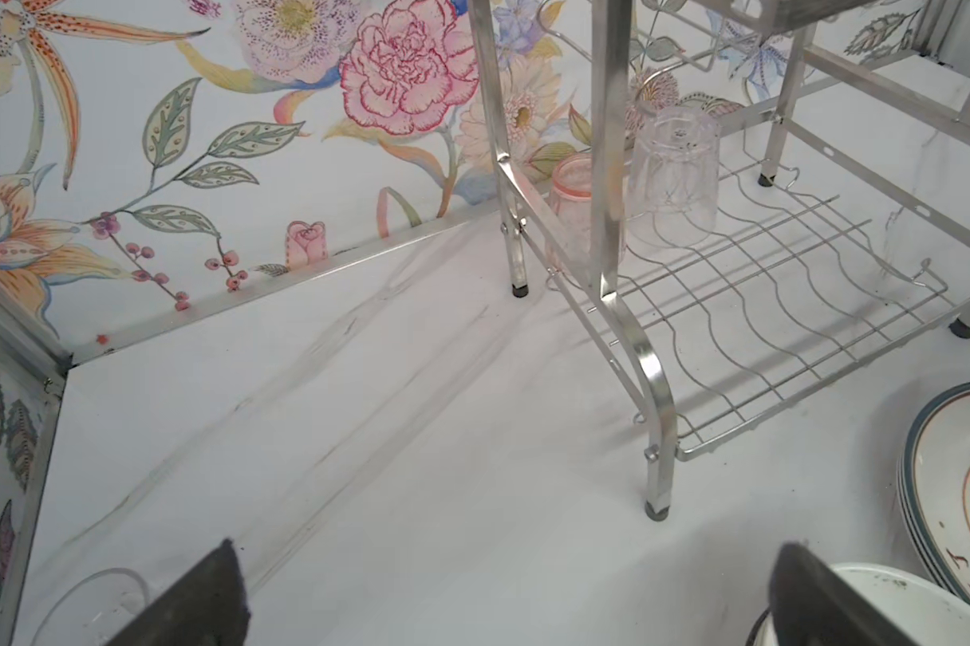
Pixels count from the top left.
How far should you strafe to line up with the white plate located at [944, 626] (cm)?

Right by 20.9 centimeters.

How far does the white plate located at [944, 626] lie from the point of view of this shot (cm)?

25.6 centimeters.

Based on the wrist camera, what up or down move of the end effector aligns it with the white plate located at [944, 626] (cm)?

Down by 16.8 centimeters.

